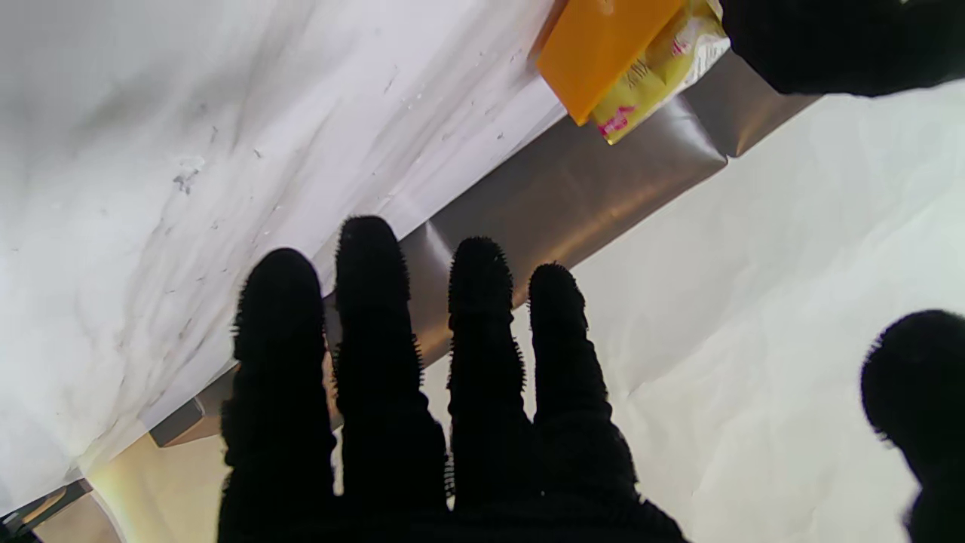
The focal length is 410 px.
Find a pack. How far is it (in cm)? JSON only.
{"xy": [649, 82], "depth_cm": 27.5}
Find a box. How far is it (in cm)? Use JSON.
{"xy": [604, 46], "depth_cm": 27.1}
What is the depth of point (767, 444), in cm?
56.0
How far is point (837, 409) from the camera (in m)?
0.557
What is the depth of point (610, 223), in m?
0.582
